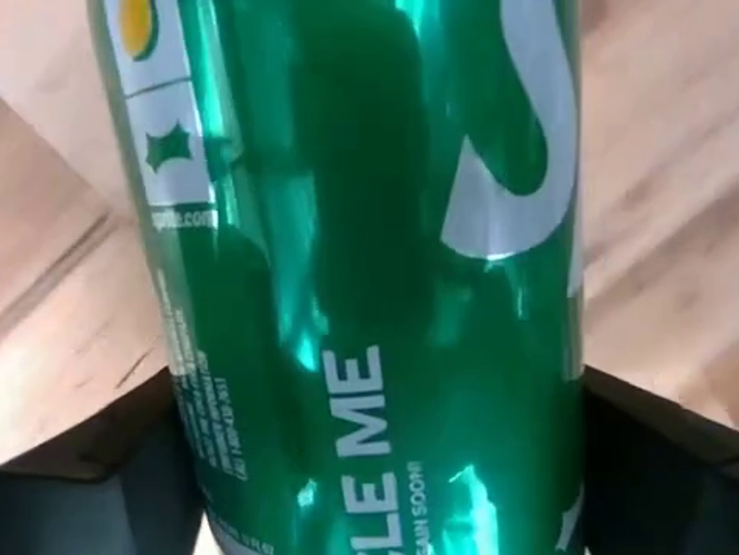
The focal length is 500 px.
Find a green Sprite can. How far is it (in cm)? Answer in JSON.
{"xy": [350, 129], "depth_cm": 5.4}
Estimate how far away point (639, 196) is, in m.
0.131
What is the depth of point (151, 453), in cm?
6.7
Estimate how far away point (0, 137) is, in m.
0.103
